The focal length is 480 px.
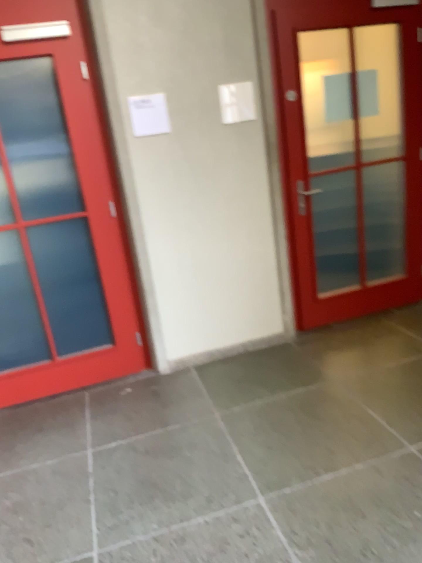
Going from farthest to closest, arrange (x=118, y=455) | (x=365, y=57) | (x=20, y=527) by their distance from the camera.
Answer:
1. (x=365, y=57)
2. (x=118, y=455)
3. (x=20, y=527)

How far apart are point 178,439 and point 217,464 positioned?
0.30 metres

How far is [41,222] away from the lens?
9.14 feet

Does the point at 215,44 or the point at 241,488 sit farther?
the point at 215,44

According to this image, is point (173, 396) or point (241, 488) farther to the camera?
point (173, 396)

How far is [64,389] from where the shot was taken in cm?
306

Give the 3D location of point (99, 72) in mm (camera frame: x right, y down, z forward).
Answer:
(-629, -1154, 2658)

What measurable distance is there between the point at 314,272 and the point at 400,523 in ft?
6.07

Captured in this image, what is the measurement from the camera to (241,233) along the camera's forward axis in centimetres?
309

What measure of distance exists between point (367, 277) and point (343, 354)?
738 mm

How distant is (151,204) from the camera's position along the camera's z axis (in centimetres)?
287

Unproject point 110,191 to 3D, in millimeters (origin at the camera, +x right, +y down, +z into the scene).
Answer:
(-618, -537, 2895)

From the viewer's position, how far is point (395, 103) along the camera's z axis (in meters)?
3.24

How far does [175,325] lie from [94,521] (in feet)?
4.47

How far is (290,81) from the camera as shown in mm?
2965

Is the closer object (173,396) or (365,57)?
(173,396)

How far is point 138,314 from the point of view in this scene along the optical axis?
3105 mm

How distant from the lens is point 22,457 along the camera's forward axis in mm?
2480

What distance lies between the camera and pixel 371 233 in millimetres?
3453

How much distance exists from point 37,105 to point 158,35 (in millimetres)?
774

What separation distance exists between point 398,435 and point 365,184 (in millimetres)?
1763

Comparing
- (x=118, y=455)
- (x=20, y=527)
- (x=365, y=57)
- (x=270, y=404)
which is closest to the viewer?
(x=20, y=527)

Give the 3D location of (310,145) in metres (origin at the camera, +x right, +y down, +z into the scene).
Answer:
(0.65, -0.89, 3.14)
